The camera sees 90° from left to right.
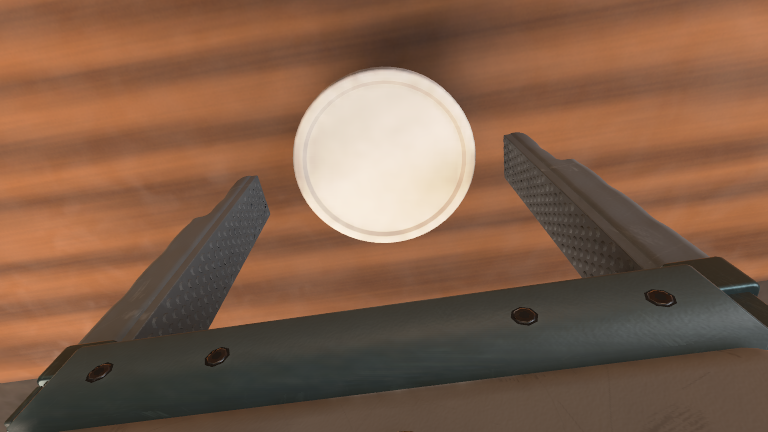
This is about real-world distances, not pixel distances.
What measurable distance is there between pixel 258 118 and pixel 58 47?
134 mm

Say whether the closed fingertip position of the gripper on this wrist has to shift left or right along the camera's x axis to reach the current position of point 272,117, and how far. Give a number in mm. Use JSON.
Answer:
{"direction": "left", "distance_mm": 80}

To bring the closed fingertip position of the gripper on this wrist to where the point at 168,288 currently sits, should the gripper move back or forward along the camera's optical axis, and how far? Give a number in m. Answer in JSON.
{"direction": "back", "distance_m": 0.087}

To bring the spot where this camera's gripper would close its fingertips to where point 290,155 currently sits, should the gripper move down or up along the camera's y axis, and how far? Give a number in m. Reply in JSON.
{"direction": "up", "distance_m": 0.025}

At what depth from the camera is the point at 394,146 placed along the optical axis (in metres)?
0.197

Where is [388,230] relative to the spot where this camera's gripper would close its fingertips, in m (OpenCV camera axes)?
(0.004, 0.030, 0.013)

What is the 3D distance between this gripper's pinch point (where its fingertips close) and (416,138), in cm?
2.8

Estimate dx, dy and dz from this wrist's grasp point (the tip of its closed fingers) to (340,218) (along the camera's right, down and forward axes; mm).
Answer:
(-23, 23, 9)

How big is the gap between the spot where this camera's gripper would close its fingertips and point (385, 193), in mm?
10

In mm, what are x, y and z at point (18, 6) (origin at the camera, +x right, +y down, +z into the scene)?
(-232, -133, 247)

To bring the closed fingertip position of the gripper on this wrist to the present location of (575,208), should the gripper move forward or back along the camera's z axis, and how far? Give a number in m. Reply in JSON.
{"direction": "back", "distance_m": 0.082}

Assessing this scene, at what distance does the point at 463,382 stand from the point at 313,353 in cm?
2.7

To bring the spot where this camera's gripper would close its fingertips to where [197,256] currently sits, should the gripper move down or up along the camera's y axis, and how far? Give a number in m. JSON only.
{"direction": "down", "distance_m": 0.036}

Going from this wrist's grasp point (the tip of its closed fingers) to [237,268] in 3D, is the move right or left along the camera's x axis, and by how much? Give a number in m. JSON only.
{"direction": "left", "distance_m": 0.062}

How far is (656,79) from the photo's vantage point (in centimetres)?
27.4

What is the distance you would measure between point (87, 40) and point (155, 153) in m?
0.081

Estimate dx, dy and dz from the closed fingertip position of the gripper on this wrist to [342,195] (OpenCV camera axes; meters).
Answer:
(-0.021, 0.010, 0.002)

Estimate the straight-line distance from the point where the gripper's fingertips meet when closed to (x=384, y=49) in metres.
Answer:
0.106

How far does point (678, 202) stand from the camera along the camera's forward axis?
1.046ft

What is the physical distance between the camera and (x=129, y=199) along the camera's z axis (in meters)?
0.310
